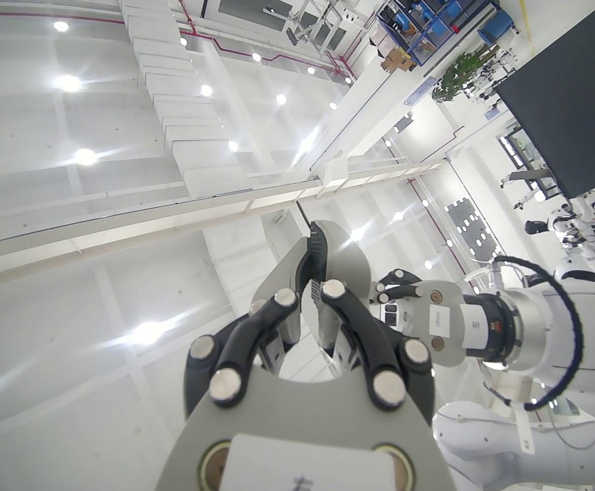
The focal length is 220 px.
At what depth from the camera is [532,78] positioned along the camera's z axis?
1.015 metres

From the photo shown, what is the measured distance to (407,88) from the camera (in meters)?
5.165
